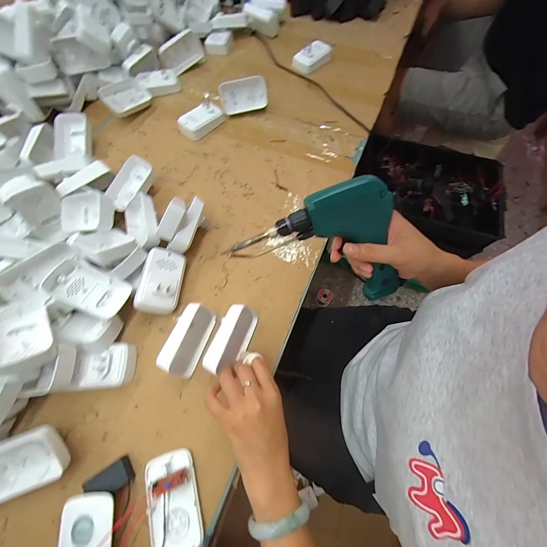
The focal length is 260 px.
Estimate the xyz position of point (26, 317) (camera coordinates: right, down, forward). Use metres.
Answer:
(-0.316, 0.056, 0.332)

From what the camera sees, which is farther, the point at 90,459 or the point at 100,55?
the point at 100,55

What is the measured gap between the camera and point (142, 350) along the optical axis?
37.8cm

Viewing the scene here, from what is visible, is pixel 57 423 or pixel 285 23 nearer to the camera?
pixel 57 423

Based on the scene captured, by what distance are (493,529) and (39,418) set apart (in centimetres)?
48.2

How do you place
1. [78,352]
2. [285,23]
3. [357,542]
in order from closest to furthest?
1. [78,352]
2. [357,542]
3. [285,23]

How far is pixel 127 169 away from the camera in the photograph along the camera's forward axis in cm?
46.2

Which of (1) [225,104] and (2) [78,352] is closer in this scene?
(2) [78,352]

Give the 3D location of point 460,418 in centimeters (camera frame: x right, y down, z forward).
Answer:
(14.7, 11.4, 20.4)

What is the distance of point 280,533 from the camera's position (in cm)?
24.3

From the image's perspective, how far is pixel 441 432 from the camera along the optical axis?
0.211 metres

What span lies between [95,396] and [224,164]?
44.2cm

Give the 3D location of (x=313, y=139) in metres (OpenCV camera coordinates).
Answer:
(0.084, -0.279, 0.539)

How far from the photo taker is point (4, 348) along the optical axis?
11.60 inches

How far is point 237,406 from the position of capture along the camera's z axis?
0.283m

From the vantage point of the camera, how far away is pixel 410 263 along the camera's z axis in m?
0.292

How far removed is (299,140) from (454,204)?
0.662m

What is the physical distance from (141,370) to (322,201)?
334 millimetres

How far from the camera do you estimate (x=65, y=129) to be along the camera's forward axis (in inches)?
20.15

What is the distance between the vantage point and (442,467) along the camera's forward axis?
7.74 inches

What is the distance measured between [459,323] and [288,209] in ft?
1.028

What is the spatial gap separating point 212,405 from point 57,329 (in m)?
0.238

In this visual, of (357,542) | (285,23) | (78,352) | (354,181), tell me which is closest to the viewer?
(354,181)
